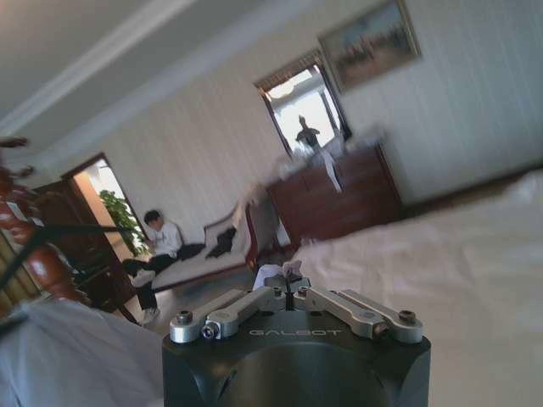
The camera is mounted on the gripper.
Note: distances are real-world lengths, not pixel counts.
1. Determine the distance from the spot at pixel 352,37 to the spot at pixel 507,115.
160.6 centimetres
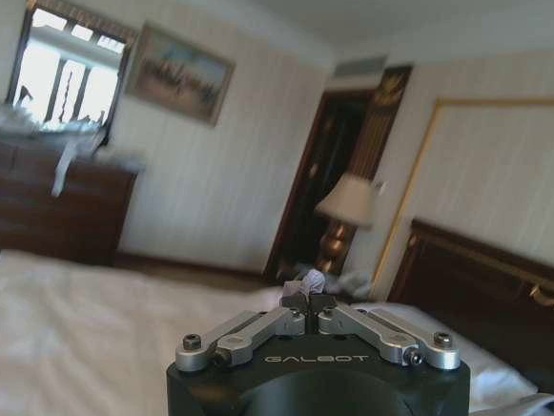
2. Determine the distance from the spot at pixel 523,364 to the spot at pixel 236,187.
276.1 centimetres
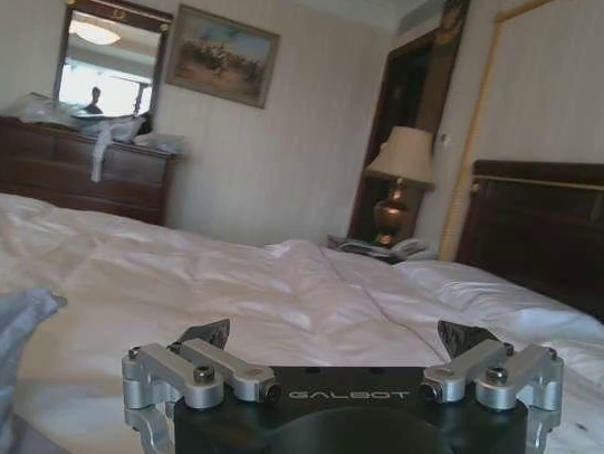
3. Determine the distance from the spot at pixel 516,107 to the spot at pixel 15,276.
213.1 centimetres
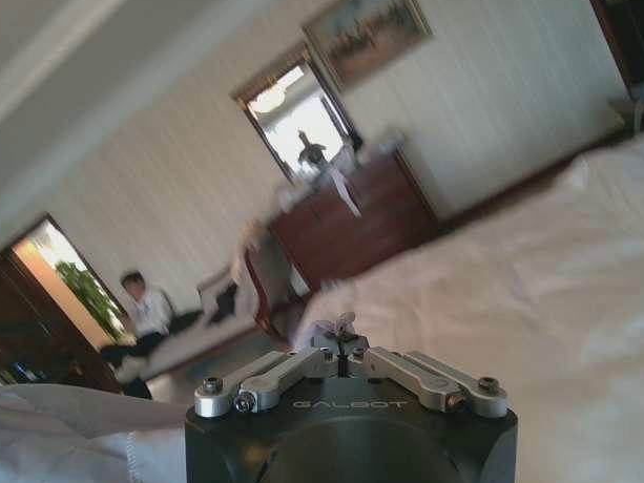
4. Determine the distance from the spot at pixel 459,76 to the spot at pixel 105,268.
387.2 centimetres
